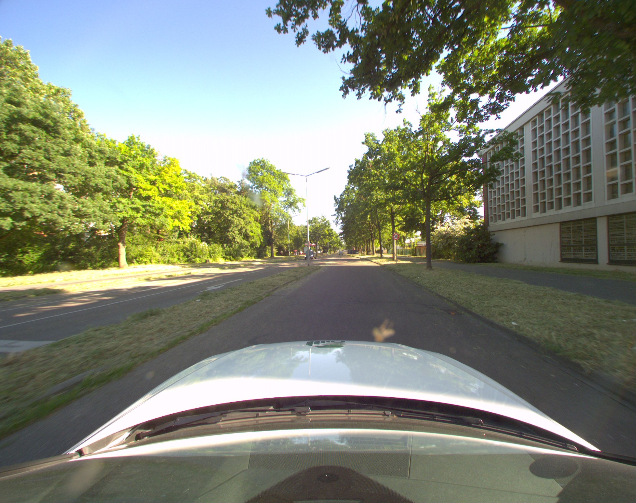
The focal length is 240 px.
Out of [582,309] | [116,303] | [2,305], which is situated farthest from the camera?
[2,305]

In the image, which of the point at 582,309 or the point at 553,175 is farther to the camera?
the point at 553,175

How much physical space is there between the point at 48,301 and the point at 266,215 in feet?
155

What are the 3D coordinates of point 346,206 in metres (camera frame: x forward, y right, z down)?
(47.95, 4.88, -8.72)

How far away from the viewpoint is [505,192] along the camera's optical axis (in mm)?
18808

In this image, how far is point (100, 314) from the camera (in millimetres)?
6397

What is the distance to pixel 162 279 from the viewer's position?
16576 mm

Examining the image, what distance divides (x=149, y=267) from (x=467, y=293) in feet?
101

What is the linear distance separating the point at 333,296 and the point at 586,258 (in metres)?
14.2

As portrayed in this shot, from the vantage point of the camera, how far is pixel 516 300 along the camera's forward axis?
5.69 metres

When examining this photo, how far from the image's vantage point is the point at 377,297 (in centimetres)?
779

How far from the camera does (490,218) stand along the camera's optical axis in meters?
20.9

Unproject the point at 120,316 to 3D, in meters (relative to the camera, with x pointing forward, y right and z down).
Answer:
(6.23, -5.29, 1.71)

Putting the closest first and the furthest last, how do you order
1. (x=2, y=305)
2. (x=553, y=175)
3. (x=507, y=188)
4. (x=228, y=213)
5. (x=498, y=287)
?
1. (x=498, y=287)
2. (x=2, y=305)
3. (x=553, y=175)
4. (x=507, y=188)
5. (x=228, y=213)

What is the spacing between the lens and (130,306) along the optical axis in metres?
7.48

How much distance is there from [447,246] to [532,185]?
1240 centimetres

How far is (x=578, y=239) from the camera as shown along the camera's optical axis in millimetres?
12815

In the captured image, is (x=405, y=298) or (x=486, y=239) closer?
(x=405, y=298)

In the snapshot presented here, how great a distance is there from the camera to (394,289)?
9277mm

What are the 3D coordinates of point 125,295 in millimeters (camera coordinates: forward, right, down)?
(9759, -8061, 1849)

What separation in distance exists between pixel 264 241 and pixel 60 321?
1852 inches

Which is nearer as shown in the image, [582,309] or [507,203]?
[582,309]

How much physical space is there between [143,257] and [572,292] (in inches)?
1456
